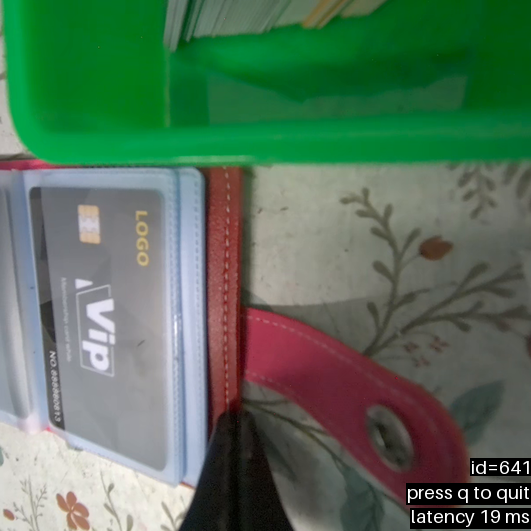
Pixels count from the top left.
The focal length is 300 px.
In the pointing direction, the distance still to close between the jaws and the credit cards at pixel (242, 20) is 28 mm.
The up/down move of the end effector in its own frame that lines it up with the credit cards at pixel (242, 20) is 104 mm up.
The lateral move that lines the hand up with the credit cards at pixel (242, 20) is 2 mm right.
